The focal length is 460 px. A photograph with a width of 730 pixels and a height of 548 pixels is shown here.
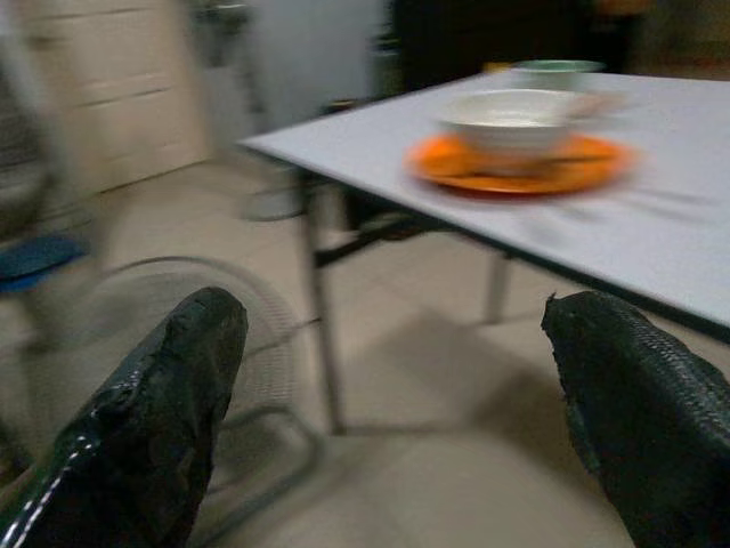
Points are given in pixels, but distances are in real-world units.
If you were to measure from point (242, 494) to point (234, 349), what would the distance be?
96.5cm

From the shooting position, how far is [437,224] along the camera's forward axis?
41.8 centimetres

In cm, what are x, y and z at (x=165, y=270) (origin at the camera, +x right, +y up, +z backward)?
(-33.8, 0.1, -79.0)

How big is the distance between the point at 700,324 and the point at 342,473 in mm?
805

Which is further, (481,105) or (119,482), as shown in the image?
(481,105)

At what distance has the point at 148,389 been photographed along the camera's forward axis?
0.065 metres

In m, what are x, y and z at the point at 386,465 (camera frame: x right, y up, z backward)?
(0.044, -0.397, -0.947)

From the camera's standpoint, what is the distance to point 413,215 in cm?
43.6

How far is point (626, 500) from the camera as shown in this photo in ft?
0.236

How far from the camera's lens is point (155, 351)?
71 millimetres

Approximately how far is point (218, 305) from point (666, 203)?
42.7cm

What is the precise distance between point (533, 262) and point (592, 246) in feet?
0.152

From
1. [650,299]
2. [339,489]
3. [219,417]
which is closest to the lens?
[219,417]

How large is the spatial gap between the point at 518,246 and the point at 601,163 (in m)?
0.165

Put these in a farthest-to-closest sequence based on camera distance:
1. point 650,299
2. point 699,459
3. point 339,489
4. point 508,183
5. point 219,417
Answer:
point 339,489
point 508,183
point 650,299
point 219,417
point 699,459

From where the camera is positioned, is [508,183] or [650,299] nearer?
[650,299]

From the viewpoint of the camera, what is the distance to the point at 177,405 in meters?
0.068

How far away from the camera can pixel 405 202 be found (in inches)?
17.51

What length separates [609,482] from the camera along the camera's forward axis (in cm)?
7.6

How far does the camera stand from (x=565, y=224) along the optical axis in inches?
15.12

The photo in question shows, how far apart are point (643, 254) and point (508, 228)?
0.328 feet

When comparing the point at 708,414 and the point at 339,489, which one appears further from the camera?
the point at 339,489

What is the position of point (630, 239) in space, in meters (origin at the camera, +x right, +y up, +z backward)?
(0.205, 0.024, -0.357)
